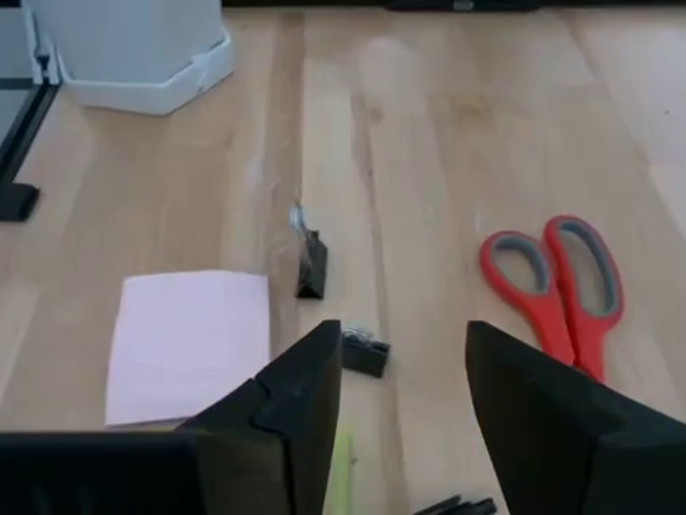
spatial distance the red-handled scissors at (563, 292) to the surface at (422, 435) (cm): 11
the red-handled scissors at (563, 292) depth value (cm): 25
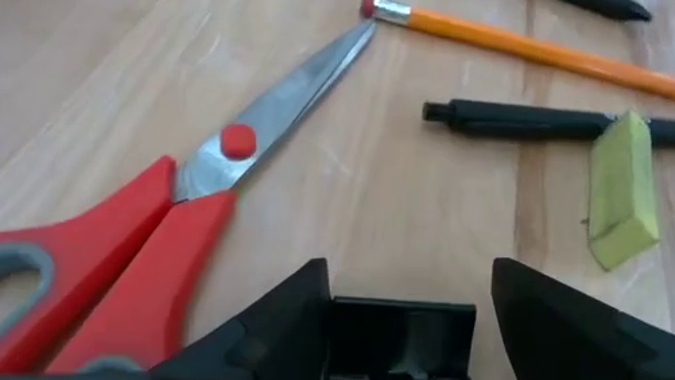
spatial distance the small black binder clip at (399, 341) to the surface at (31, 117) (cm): 10
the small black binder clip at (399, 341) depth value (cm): 9
